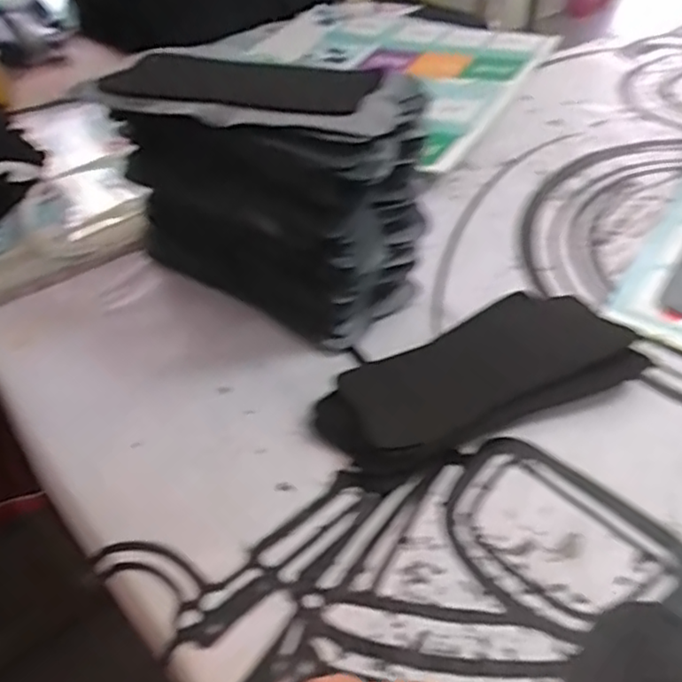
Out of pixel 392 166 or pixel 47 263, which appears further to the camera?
pixel 47 263

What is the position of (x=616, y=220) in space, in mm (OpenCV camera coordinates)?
(234, -103, 552)

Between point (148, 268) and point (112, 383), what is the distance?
137 mm

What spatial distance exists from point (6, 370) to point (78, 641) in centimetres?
84.0

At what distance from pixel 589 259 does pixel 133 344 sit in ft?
1.169

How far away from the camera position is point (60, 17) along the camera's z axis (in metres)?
1.004

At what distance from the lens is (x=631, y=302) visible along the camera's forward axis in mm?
467

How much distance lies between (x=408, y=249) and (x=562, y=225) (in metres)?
0.170

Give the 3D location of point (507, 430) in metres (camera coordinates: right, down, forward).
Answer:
(0.098, 0.053, 0.383)

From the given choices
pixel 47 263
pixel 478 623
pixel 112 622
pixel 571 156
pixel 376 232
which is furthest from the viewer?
pixel 112 622

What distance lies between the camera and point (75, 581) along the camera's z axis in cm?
104.4

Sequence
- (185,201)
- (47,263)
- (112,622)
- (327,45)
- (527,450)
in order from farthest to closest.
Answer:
(112,622) → (327,45) → (47,263) → (185,201) → (527,450)

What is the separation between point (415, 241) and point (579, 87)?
1.486 ft

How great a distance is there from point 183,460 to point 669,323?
0.336 m

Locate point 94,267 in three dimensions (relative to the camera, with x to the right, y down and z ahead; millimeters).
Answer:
(-210, -62, 553)

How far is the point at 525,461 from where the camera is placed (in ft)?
1.229

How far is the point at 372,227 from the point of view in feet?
1.359

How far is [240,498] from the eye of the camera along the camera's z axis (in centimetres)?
36.7

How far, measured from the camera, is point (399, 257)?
0.456 metres

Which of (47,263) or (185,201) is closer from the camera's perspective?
(185,201)

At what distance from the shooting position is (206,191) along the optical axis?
17.64 inches

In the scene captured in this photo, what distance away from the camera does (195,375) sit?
1.470 ft

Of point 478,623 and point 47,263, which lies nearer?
point 478,623
